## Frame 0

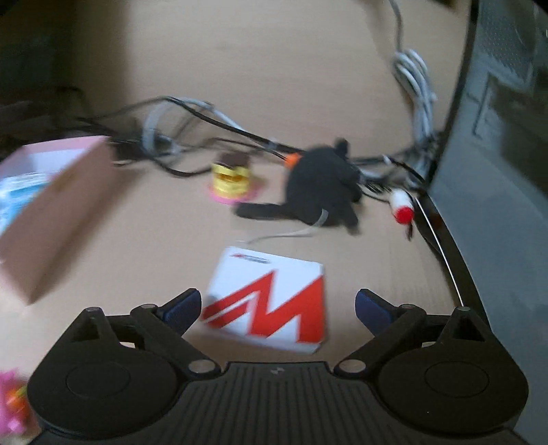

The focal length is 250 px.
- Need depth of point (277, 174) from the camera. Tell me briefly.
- Point (277, 174) lies at roughly 0.326 m from the camera.
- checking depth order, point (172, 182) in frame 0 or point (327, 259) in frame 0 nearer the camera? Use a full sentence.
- For point (172, 182) in frame 0 versus point (327, 259) in frame 0, closer to the camera is point (327, 259) in frame 0.
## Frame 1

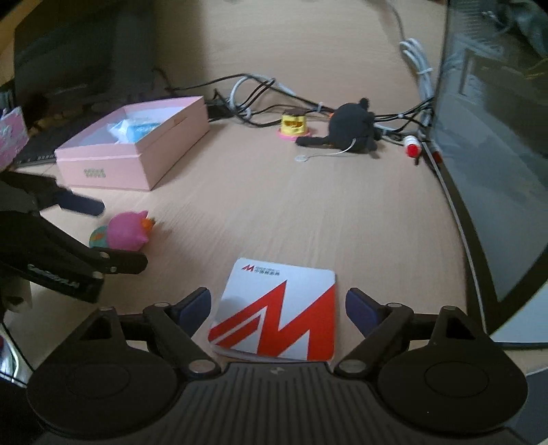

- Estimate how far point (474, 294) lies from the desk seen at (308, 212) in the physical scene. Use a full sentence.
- The distance of the desk seen at (308, 212) from point (474, 294) is about 0.184 m.
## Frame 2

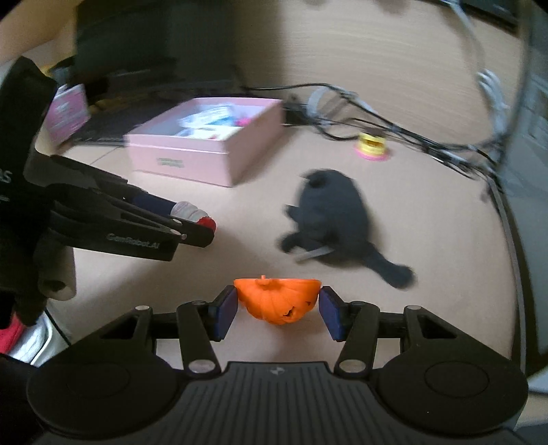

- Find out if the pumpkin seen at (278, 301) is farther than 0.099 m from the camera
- Yes.
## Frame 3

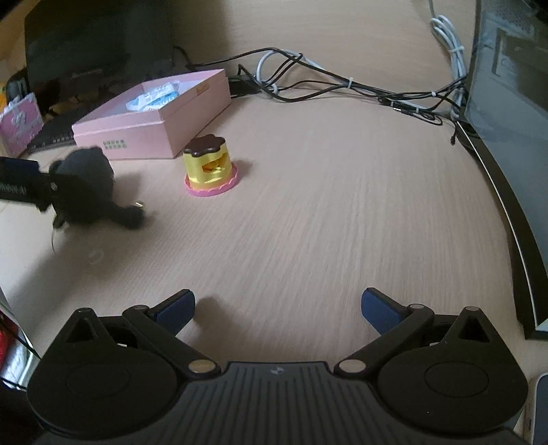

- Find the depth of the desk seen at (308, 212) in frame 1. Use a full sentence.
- Along the camera's viewing axis, the desk seen at (308, 212) in frame 1 is 0.261 m out.
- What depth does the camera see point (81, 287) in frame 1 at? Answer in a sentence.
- The camera's distance to point (81, 287) in frame 1 comes out to 0.119 m.
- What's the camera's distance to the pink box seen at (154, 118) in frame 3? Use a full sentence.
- In camera coordinates, the pink box seen at (154, 118) in frame 3 has a depth of 0.243 m.
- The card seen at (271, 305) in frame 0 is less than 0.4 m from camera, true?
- Yes.
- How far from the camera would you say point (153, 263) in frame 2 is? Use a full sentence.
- The camera is separated from point (153, 263) in frame 2 by 0.232 m.
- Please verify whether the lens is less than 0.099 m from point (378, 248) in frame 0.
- No.
